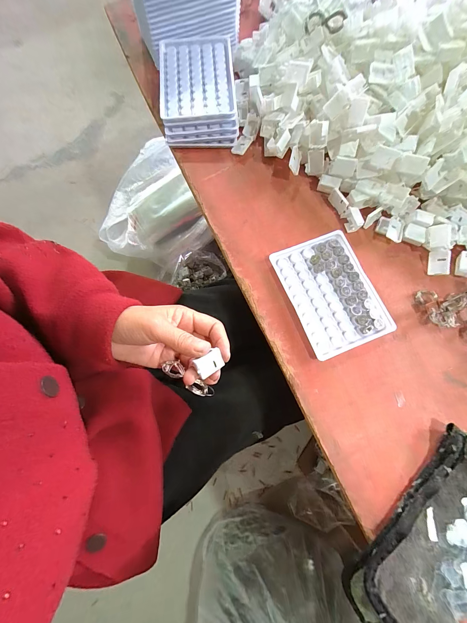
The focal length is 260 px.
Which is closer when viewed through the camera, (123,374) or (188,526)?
(123,374)

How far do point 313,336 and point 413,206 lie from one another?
194 millimetres

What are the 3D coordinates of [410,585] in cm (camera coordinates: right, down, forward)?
(14.9, 23.0, 21.5)

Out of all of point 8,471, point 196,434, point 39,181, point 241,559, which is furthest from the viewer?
point 39,181

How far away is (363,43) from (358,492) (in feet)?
1.595

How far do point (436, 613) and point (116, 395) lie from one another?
13.83 inches

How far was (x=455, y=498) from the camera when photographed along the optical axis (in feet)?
0.761

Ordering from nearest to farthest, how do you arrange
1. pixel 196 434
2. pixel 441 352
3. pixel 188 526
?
pixel 441 352 < pixel 196 434 < pixel 188 526

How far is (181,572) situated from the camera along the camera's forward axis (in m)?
0.651

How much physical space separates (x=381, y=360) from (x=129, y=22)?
23.69 inches

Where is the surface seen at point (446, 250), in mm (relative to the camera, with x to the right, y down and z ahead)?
(237, -68, 284)

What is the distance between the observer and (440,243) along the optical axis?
285 millimetres

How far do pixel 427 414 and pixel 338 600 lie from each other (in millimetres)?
555

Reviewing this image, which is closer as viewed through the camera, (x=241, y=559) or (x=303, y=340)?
(x=303, y=340)

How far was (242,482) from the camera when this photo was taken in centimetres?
71.3

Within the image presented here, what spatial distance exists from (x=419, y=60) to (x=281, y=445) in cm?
80.1

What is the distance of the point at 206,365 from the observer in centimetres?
23.6

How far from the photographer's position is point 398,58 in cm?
27.9

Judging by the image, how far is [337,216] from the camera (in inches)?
12.48

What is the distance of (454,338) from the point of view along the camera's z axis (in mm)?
281

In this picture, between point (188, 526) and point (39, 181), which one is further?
point (39, 181)

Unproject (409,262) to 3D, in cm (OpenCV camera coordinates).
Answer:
(20.9, -5.8, 30.3)

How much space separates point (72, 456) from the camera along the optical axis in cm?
23.1
